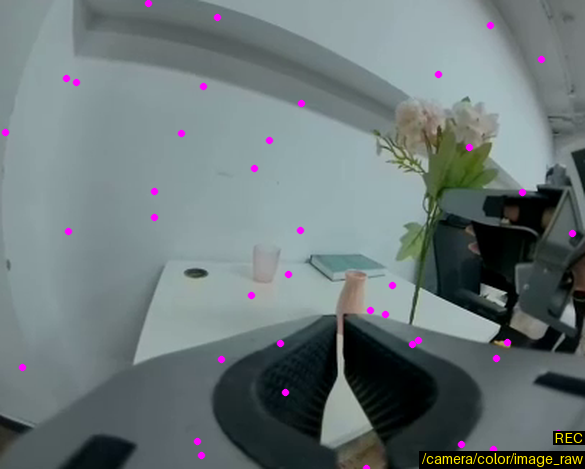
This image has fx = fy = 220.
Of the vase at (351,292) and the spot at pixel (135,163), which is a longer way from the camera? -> That's the spot at pixel (135,163).
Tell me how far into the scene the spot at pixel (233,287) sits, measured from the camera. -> The camera is 23.1 inches from the spot at pixel (233,287).
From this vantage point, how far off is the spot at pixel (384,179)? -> Estimated at 35.5 inches.
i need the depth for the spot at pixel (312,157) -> About 30.1 inches from the camera.
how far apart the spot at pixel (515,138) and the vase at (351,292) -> I get 86.1 inches.
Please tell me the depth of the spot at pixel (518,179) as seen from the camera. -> Around 51.8 inches.
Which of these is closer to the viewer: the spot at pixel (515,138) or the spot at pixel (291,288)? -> I'd say the spot at pixel (291,288).
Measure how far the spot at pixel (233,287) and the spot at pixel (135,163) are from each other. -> Close to 18.3 inches.
